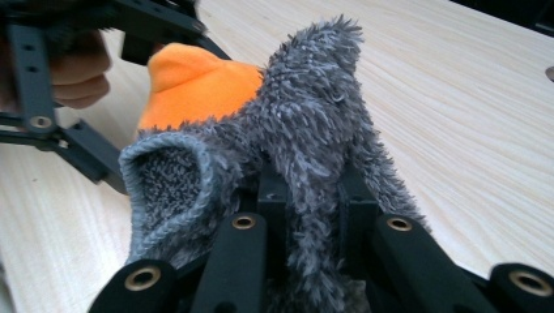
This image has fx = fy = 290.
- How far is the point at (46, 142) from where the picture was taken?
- Around 12.8 centimetres
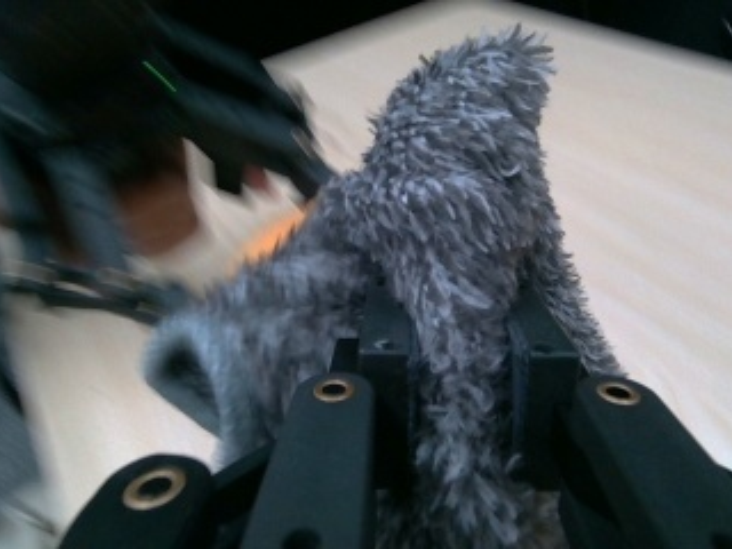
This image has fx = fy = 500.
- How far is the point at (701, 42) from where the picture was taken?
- Around 137.9 centimetres
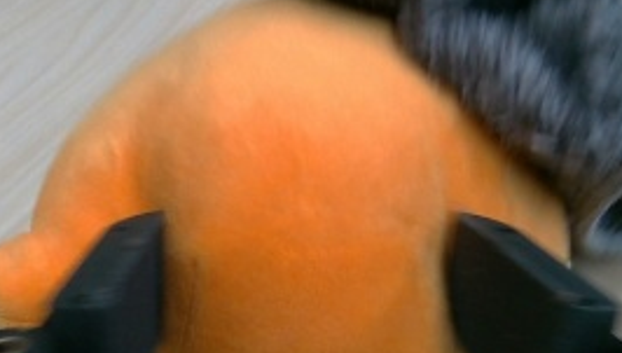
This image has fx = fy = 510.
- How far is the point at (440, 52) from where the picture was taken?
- Around 12.2 centimetres
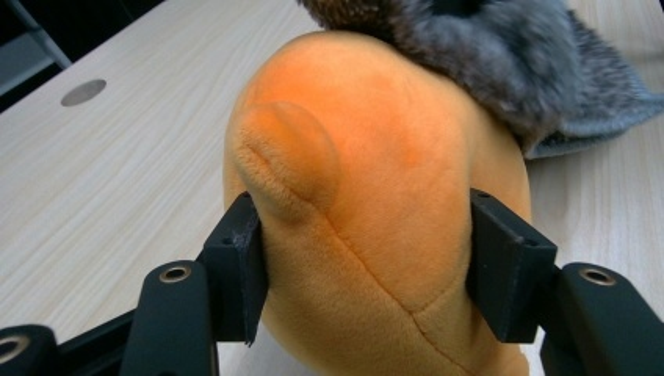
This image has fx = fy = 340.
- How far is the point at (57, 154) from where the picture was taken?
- Around 29.9 centimetres
